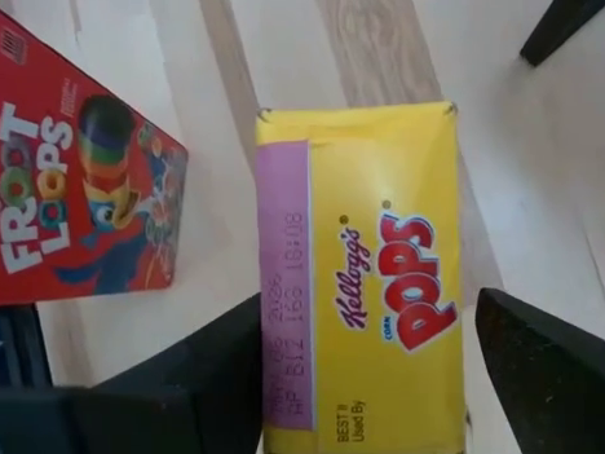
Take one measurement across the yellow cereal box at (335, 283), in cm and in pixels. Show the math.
True span ≈ 3.5 cm
Opposite edges: (261, 286), (457, 280)
Apparent span = √((457 − 261)² + (286 − 280)²) = 196 px
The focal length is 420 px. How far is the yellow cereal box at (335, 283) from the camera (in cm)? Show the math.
Depth = focal length × true span ÷ apparent span = 420 × 3.5 ÷ 196 = 7.5 cm
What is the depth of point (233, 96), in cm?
21.6
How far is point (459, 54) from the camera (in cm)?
20.6
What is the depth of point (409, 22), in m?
0.209
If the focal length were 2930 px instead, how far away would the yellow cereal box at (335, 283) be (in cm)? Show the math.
Depth = focal length × true span ÷ apparent span = 2930 × 3.5 ÷ 196 = 52.3 cm
